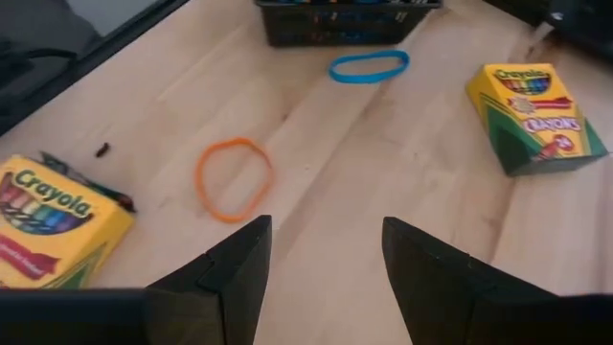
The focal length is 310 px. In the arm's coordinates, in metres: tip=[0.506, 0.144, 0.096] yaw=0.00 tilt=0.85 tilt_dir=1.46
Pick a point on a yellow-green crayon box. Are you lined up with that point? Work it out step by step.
Yellow-green crayon box: at (64, 224)
Going straight down, the gripper lands at: (300, 275)
Error right in the picture ≈ -0.135 m
Error up in the picture ≈ 0.019 m
Picture right, in the arm's axes = (cos(yaw), sin(yaw)) = (cos(0.00), sin(0.00)) = (1.000, 0.000)
Picture up, in the arm's axes = (-sin(yaw), cos(yaw)) = (0.000, 1.000)
Move = error right × picture right + error up × picture up = -0.135 × (1.000, 0.000) + 0.019 × (0.000, 1.000) = (-0.135, 0.019) m
Target = tip + move = (0.506, 0.144) + (-0.135, 0.019) = (0.371, 0.163) m
Distance to move = √((-0.135)² + 0.019²) = 0.136 m
Lined up (within 0.02 m)? 0.136 ≥ 0.02, so no
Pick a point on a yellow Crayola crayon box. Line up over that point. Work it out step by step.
Yellow Crayola crayon box: at (543, 138)
Going straight down, the gripper lands at: (300, 275)
Error right in the picture ≈ 0.186 m
Error up in the picture ≈ 0.102 m
Picture right, in the arm's axes = (cos(yaw), sin(yaw)) = (cos(0.00), sin(0.00)) = (1.000, 0.000)
Picture up, in the arm's axes = (-sin(yaw), cos(yaw)) = (0.000, 1.000)
Move = error right × picture right + error up × picture up = 0.186 × (1.000, 0.000) + 0.102 × (0.000, 1.000) = (0.186, 0.102) m
Target = tip + move = (0.506, 0.144) + (0.186, 0.102) = (0.692, 0.246) m
Distance to move = √(0.186² + 0.102²) = 0.212 m
Lined up before the move (within 0.02 m)? 0.212 ≥ 0.02, so no
